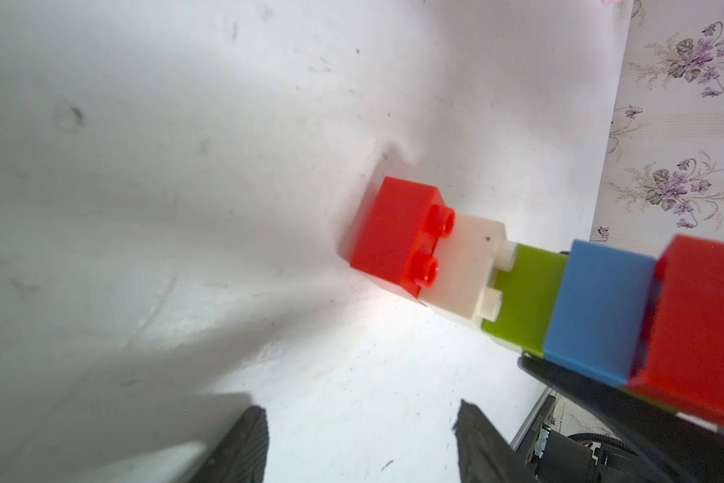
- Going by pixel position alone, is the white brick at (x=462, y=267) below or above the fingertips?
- Above.
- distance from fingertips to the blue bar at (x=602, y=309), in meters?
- 0.070m.
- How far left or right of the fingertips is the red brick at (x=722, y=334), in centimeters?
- 7.6cm right.
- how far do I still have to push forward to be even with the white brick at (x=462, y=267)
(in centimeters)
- 2.7cm.
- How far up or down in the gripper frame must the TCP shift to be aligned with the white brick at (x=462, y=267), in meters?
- 0.030m up.
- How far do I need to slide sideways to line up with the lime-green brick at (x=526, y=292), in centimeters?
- 5.0cm right.
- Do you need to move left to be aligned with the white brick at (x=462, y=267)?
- No.
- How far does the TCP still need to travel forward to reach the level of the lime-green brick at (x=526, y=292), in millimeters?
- 22mm.
